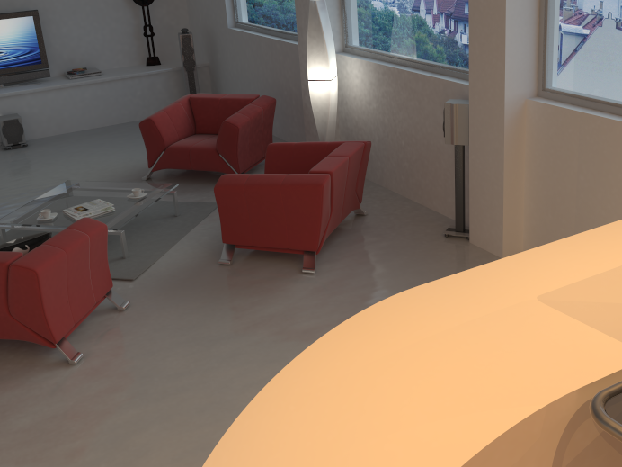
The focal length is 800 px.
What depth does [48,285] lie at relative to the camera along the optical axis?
487 cm

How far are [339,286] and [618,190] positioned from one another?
203 cm

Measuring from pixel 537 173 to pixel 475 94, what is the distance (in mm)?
732

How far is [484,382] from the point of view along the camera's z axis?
57.0 inches

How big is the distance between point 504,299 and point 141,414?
10.5ft

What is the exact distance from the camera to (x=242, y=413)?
66.1 inches

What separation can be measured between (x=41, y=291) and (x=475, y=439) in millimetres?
3943

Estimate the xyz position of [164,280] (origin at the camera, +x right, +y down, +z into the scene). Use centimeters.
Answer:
(-111, 35, 611)

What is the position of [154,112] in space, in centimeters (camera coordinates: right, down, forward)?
(-217, -168, 1110)

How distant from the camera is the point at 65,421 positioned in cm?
449

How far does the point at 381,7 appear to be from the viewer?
7237 millimetres

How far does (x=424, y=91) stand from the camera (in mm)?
6730

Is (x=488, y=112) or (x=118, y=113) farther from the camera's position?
(x=118, y=113)

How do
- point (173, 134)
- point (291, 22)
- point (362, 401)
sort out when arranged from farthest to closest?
point (291, 22) > point (173, 134) > point (362, 401)

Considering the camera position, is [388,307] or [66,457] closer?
[388,307]

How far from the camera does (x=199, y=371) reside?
4865 millimetres

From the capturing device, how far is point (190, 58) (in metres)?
10.7

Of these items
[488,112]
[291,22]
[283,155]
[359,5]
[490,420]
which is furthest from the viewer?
[291,22]

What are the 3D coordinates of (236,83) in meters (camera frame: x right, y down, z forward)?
(-0.97, -1.97, 10.47)

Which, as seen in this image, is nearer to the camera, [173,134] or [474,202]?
[474,202]

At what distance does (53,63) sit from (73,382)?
7.11 meters

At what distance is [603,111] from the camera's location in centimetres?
515

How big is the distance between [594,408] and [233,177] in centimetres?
496
